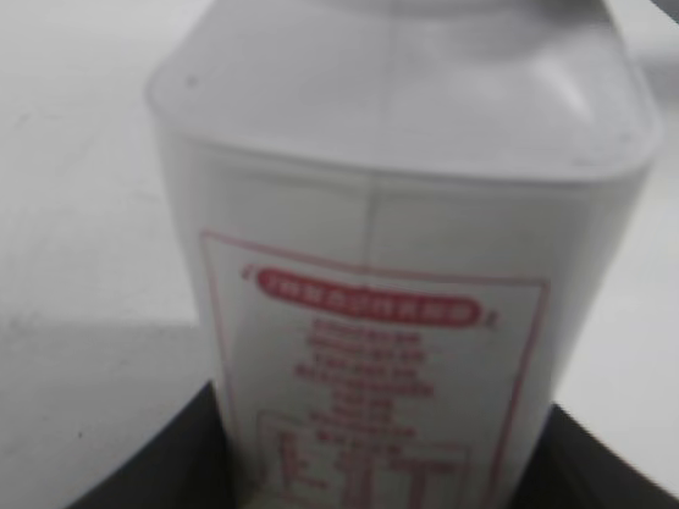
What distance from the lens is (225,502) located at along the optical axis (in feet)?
0.282

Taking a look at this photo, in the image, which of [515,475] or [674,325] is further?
[674,325]

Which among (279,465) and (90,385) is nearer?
(279,465)

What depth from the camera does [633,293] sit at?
17.9 centimetres

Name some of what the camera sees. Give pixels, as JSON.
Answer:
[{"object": "bottle", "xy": [404, 252]}]

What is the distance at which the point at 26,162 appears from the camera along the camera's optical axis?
19.0cm

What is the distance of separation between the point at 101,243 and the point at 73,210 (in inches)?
0.65

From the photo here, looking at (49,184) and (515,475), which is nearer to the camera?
(515,475)

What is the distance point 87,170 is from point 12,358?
0.232 ft

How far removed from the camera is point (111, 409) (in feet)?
0.444

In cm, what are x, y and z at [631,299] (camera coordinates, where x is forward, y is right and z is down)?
(17.7, 8.7, 1.3)

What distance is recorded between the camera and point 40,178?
18.6cm

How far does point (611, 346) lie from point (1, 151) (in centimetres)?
19.1

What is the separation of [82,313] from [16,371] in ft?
0.065

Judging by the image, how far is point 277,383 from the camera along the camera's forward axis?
84 mm

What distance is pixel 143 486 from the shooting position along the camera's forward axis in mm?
82

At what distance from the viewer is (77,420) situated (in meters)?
0.133

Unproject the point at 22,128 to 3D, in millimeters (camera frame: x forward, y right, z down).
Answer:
(202, -104, -42)
